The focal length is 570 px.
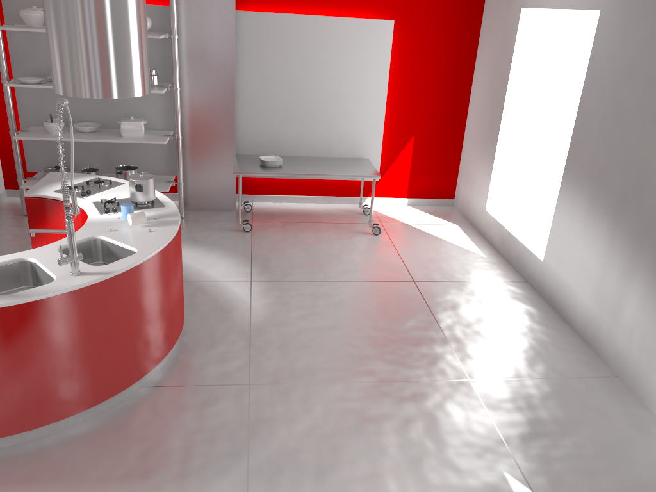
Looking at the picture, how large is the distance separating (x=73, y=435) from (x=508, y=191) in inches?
195

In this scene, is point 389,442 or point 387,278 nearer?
point 389,442

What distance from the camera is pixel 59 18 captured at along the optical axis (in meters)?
3.57

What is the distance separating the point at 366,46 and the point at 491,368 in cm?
383

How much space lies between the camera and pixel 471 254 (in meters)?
5.96

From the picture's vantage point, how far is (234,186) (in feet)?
21.7

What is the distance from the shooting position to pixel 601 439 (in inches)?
135

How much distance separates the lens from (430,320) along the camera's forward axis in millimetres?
4624

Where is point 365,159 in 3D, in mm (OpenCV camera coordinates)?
(438, -1015, 6643)

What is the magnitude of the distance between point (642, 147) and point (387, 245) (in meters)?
2.74

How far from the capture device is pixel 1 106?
20.7 ft

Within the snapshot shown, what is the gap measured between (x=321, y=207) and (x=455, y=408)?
3861mm

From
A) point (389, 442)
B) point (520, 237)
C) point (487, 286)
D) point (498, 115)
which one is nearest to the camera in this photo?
point (389, 442)

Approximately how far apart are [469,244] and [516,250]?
667 mm

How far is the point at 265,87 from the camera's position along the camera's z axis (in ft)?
20.6

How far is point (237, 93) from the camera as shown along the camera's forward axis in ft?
20.6

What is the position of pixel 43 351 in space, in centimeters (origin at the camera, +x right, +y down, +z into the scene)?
(-148, 55, 296)

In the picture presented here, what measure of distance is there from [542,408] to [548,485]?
0.68 meters

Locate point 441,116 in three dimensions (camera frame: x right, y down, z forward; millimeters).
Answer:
(1381, -1584, 6939)

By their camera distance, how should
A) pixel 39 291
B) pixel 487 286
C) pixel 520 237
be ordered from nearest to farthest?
pixel 39 291 < pixel 487 286 < pixel 520 237

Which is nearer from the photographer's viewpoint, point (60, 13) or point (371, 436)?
point (371, 436)

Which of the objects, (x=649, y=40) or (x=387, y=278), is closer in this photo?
(x=649, y=40)

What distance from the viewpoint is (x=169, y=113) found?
6265 mm
